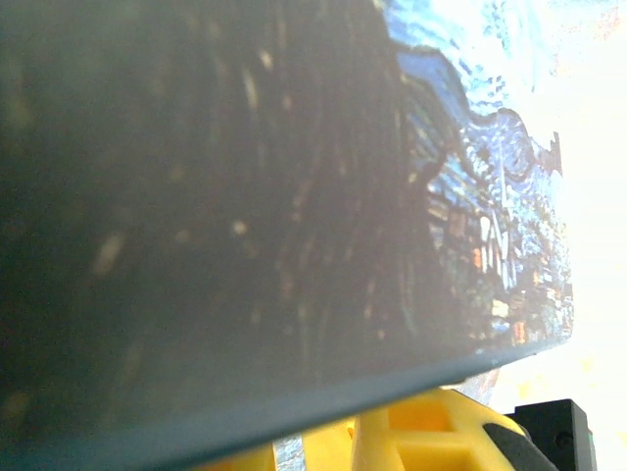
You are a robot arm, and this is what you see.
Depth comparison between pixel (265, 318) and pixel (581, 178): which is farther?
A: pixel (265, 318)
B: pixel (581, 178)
B: pixel (581, 178)
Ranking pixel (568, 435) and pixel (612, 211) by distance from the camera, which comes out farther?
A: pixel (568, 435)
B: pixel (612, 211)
B: pixel (612, 211)
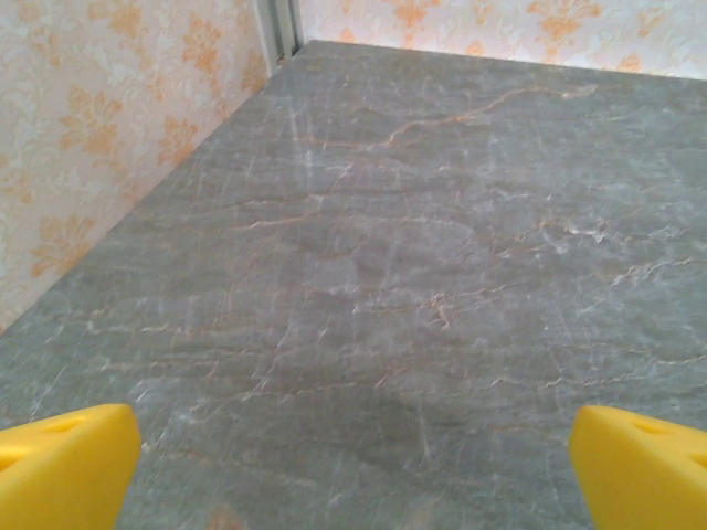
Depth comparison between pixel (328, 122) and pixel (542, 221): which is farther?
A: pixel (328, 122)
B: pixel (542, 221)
A: pixel (328, 122)
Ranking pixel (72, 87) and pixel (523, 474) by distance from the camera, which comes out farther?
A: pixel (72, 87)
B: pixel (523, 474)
A: pixel (72, 87)
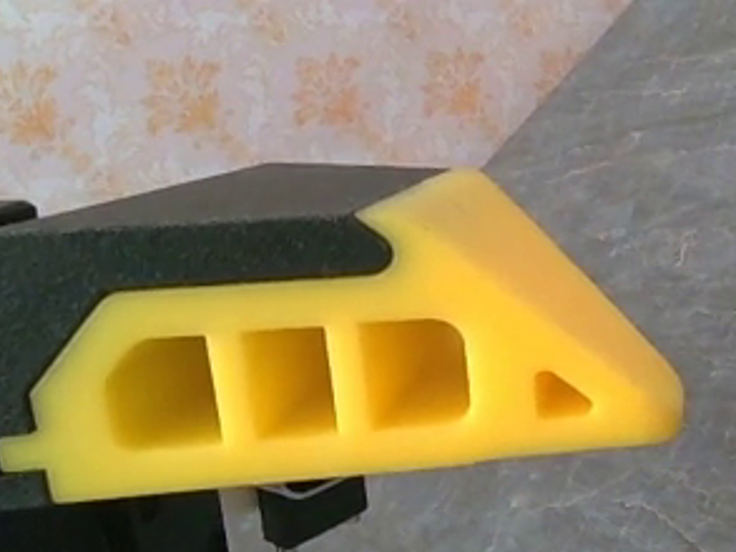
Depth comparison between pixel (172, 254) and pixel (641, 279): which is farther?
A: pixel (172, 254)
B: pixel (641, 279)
B: pixel (641, 279)
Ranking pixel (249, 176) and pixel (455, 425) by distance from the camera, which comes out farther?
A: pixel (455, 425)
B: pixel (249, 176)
B: pixel (249, 176)
